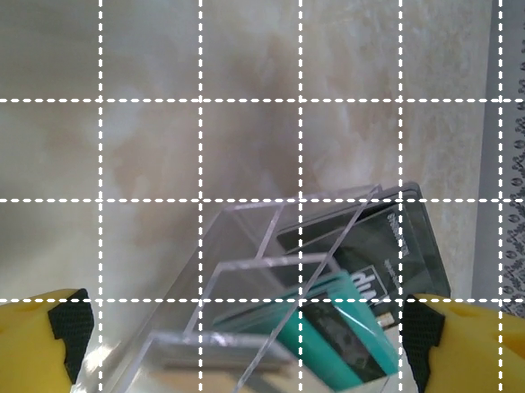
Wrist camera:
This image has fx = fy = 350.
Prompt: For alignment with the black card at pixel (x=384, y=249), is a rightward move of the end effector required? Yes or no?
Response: yes

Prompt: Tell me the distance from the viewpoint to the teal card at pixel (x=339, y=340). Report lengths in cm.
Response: That's 14.1cm.

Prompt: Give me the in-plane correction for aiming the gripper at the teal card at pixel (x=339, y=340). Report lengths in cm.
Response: 3.8cm right and 4.8cm down in the gripper's frame.

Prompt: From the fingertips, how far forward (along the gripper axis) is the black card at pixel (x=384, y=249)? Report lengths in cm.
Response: 4.4cm ahead.

